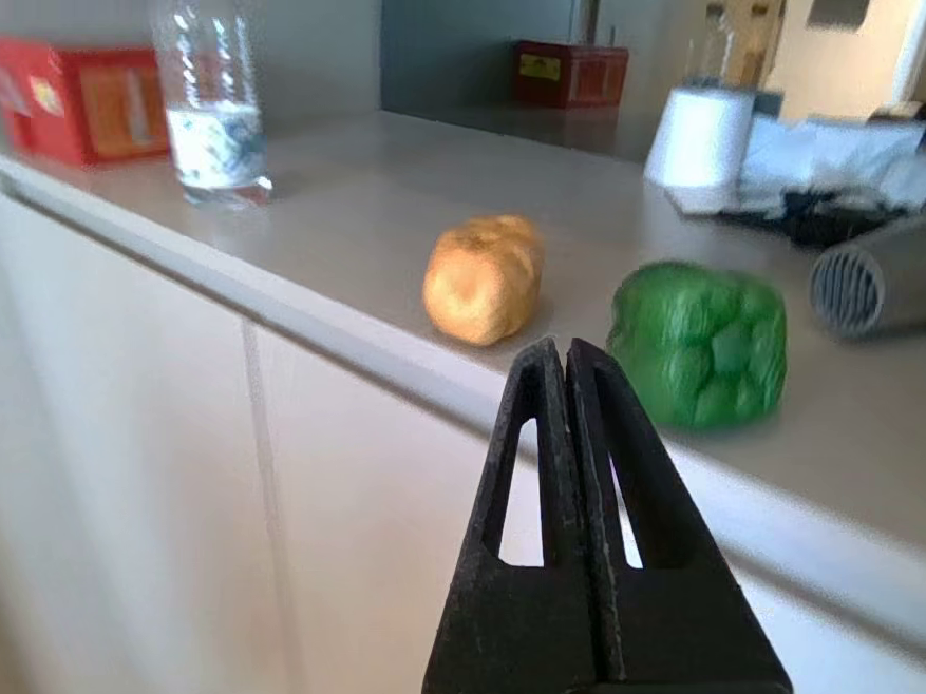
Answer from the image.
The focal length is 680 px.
Q1. Which horizontal direction in the frame leads the potato to the pepper?
A1. Right

Q2. Would the potato be too wide for fingers opened to 30 mm? (yes/no)
A2. Yes

